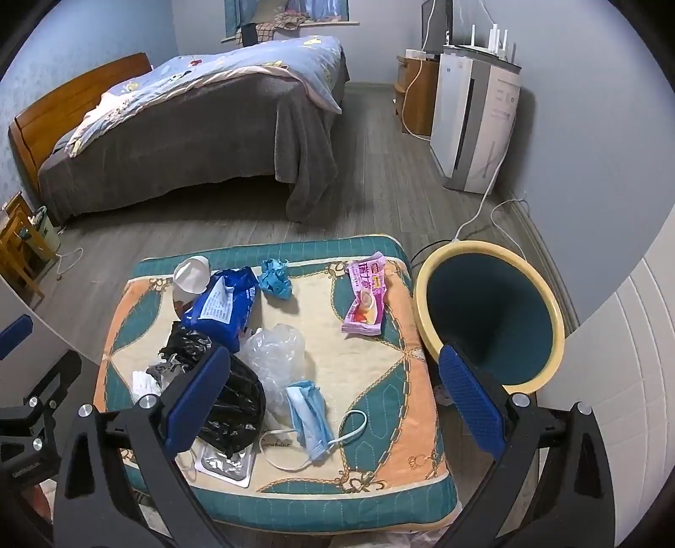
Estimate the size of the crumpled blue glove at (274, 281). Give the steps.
Real size ≈ 5.9 cm
Edge pixels: (271, 258), (277, 298)
Size in the image = √((277 − 271)² + (298 − 258)²) = 40 px
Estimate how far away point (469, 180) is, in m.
0.925
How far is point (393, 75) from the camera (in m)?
2.329
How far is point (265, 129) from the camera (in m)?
0.656
